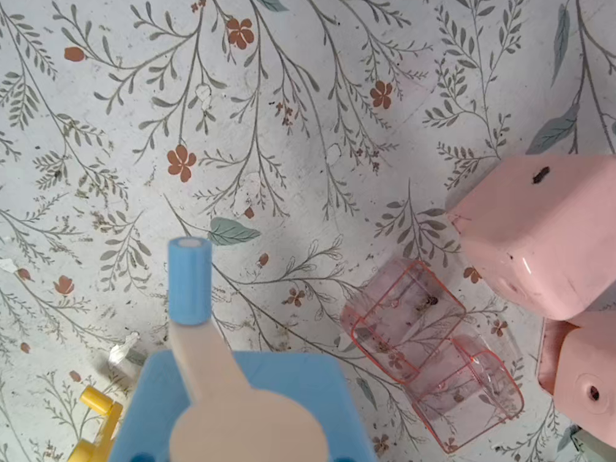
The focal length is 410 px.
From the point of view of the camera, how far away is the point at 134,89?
235 mm

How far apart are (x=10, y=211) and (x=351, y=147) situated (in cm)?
21.1

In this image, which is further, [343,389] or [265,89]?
[265,89]

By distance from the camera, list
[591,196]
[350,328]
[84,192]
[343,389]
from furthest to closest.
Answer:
[350,328]
[84,192]
[591,196]
[343,389]

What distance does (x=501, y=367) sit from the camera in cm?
31.4

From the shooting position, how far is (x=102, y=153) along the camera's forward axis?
236 millimetres

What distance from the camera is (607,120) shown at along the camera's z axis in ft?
0.976

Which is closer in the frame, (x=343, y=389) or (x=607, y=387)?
(x=343, y=389)

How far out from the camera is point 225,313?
265 mm

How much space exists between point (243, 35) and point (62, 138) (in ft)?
0.390

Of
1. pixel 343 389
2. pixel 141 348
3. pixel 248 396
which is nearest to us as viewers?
pixel 248 396

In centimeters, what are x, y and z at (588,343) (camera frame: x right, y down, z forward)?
(16.4, 6.5, 26.5)

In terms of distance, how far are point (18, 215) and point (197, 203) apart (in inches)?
4.24

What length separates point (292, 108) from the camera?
25.5 centimetres

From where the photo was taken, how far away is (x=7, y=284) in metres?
0.234

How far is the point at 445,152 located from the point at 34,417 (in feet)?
1.046

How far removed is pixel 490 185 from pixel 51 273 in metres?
0.274

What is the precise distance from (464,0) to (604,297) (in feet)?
0.698

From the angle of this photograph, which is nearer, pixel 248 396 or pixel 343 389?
pixel 248 396

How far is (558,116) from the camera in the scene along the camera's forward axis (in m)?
0.291

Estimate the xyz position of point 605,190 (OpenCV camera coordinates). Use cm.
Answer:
(13.4, -1.6, 21.4)

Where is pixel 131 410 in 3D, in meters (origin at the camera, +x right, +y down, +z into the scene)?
(-0.039, 0.037, 0.082)

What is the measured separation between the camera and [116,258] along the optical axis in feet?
0.807
